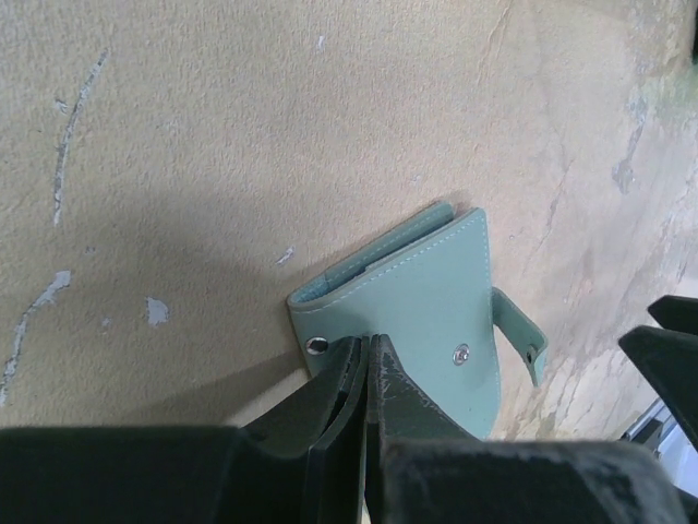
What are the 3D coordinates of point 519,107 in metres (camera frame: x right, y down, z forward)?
(0.071, -0.064, 0.189)

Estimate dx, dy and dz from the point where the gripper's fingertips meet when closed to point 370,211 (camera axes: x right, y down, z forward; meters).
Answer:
(0.001, -0.043, 0.004)

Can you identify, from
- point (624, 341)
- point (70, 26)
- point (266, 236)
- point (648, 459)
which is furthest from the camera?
point (624, 341)

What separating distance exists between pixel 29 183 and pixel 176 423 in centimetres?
6.8

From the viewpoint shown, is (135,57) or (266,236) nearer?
(135,57)

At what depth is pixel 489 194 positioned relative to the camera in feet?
0.62

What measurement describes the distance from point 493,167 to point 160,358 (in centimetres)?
14.0

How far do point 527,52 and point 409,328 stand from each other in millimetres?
120

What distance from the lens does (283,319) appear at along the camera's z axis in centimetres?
14.1

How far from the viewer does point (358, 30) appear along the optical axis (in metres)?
0.13

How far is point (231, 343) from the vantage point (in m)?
0.13

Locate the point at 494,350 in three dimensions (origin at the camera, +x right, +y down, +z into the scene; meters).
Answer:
(0.064, 0.039, 0.201)

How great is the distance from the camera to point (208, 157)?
11.7cm

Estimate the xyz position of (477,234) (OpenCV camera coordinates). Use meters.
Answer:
(0.049, -0.011, 0.175)

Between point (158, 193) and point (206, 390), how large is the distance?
5.5cm

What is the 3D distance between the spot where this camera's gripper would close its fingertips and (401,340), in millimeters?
19

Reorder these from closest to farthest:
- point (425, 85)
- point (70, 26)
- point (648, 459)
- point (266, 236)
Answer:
point (648, 459)
point (70, 26)
point (266, 236)
point (425, 85)

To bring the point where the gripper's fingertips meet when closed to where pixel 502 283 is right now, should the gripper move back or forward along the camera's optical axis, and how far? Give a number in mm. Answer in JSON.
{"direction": "forward", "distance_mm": 65}

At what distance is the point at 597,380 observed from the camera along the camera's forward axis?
0.33 metres

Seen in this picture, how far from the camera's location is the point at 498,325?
192 millimetres

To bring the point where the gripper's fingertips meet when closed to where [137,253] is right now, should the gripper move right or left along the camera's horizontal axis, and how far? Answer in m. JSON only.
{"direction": "left", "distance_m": 0.055}

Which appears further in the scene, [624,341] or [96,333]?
[624,341]

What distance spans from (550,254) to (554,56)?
0.314 ft

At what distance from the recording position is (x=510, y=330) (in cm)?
18.6

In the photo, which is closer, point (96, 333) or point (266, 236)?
point (96, 333)

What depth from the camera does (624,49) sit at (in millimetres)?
233

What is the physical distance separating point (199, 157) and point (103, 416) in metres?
0.07
